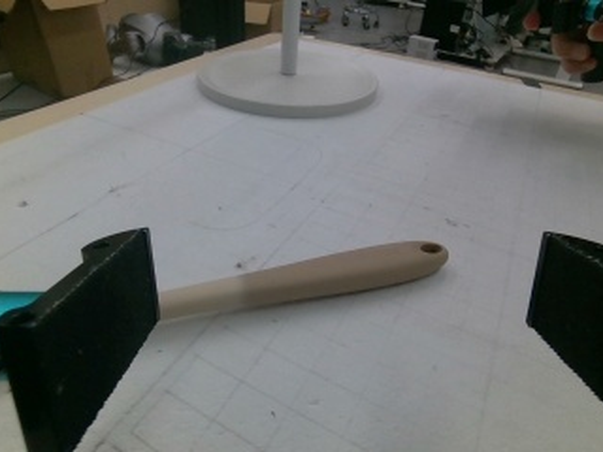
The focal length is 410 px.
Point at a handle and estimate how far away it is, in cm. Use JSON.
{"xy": [317, 277], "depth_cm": 20.4}
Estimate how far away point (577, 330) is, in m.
0.081
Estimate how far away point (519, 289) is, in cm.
22.4
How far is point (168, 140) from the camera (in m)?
0.346
